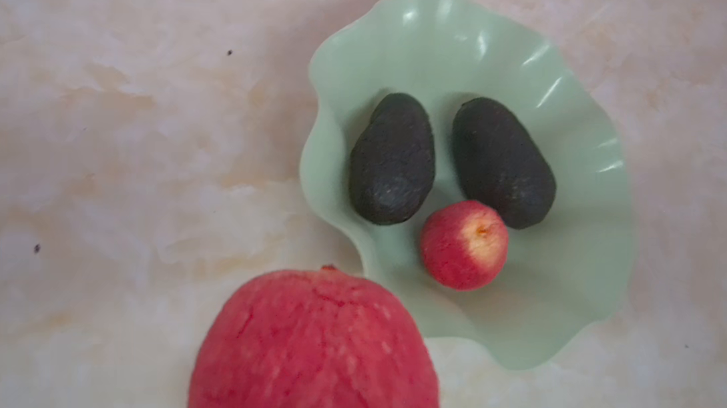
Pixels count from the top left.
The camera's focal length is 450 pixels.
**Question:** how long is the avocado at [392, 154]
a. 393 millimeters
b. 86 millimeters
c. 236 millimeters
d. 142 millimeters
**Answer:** b

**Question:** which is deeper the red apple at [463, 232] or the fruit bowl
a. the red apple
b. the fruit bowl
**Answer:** b

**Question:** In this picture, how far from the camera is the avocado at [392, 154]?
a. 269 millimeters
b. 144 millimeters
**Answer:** a

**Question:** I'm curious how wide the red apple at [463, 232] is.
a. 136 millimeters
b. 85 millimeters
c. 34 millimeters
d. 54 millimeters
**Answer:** d

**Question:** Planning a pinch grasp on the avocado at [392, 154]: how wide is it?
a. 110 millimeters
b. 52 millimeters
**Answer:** b

